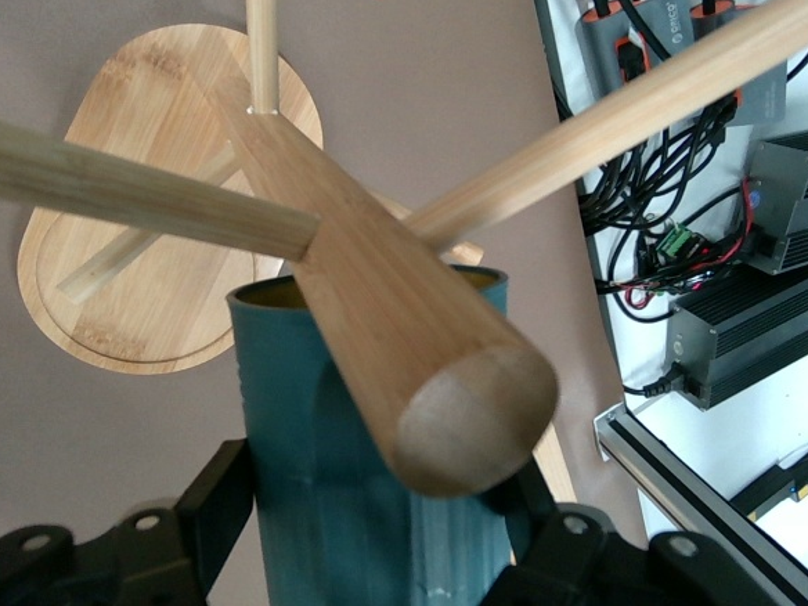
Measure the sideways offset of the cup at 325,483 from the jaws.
Left 0.6 centimetres.
